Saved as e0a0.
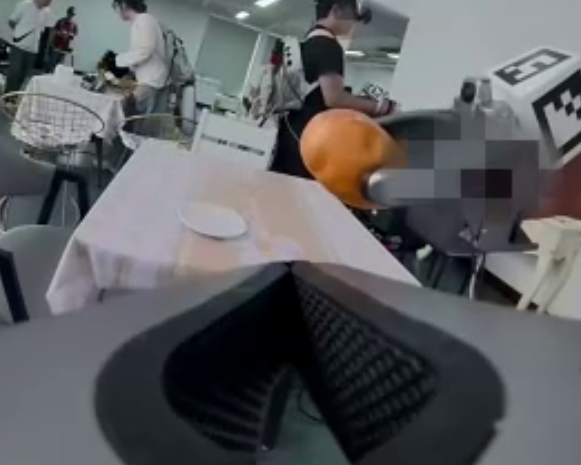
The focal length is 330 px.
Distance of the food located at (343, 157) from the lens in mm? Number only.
226
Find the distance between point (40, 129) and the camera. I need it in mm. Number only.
1512
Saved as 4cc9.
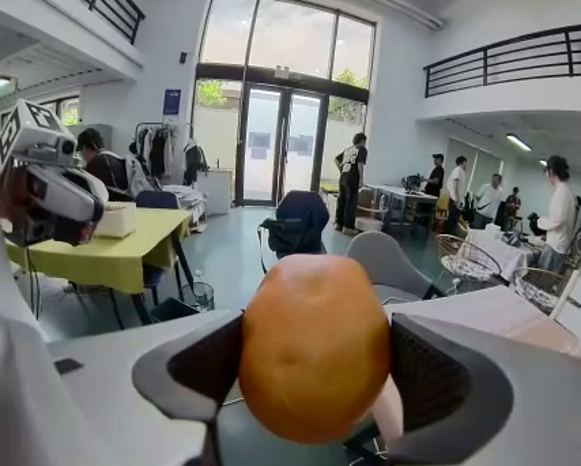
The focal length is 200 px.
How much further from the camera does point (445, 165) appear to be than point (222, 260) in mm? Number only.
1898
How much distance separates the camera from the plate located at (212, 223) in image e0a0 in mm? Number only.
737
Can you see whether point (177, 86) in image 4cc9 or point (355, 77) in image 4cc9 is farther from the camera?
point (355, 77) in image 4cc9
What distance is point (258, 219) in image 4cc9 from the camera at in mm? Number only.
3563
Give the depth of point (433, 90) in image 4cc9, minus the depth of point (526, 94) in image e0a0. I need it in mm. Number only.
3010
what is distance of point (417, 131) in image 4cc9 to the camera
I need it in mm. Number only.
3767
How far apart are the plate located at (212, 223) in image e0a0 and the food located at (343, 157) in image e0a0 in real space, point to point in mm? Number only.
552
